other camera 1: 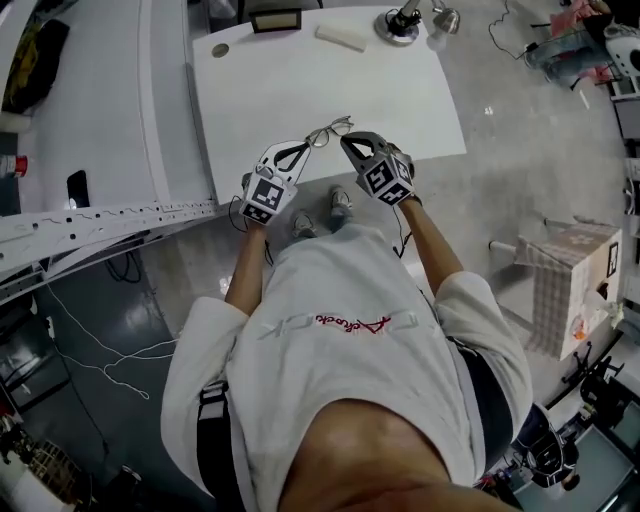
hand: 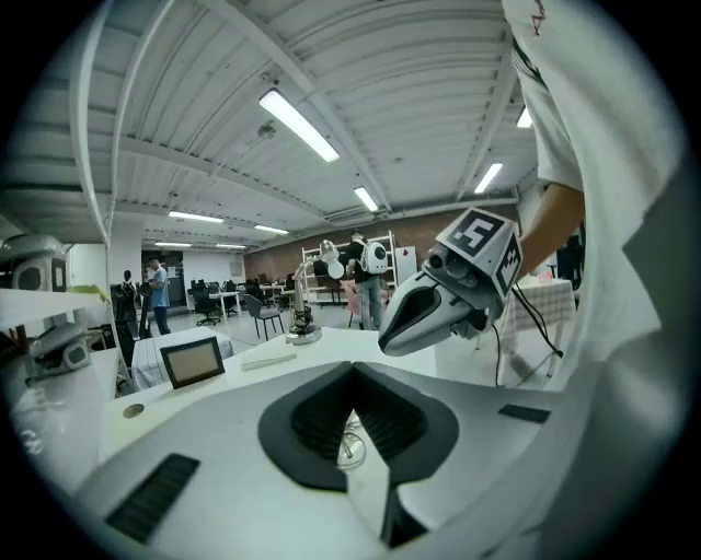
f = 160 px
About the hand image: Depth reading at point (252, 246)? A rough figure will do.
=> 534 centimetres.
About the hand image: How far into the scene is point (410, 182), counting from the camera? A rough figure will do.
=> 333 centimetres.
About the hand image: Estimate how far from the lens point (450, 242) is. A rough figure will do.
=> 17 centimetres.
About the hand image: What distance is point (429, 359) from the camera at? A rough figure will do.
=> 38 centimetres.
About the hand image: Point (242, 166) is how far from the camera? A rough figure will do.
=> 211 centimetres.
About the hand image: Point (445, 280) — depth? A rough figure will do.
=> 17 centimetres.
